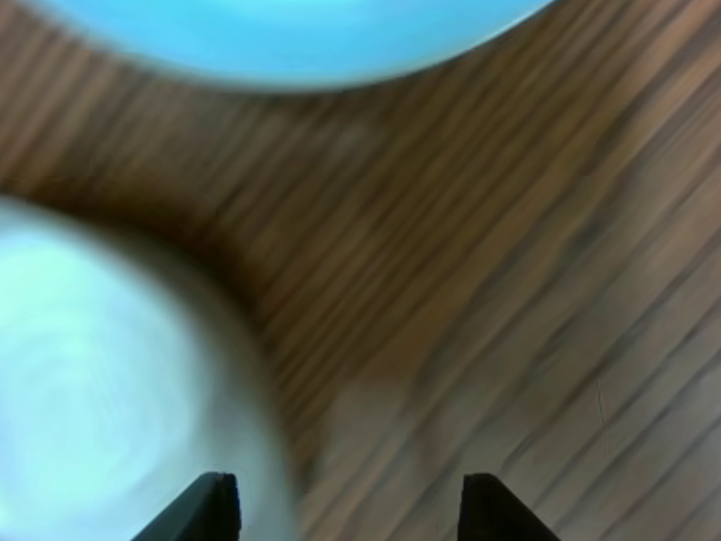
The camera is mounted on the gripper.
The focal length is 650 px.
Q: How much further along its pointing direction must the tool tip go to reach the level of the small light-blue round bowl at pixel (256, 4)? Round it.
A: Approximately 7cm.
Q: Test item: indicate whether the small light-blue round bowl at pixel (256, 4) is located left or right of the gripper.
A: Left.
